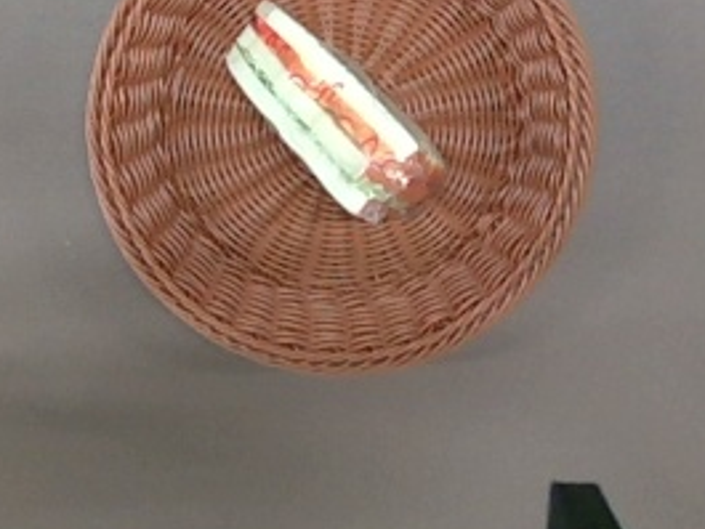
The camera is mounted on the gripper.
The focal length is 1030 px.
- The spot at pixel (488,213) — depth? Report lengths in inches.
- Roughly 23.9 inches.
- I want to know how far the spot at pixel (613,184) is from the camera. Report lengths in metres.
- Looks like 0.634 metres.
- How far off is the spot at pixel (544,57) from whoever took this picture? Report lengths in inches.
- Looks like 22.2 inches.
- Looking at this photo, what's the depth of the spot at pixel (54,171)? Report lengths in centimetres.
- Estimated at 61.8 centimetres.
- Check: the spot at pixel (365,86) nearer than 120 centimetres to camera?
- yep
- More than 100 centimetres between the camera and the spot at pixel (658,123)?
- nope
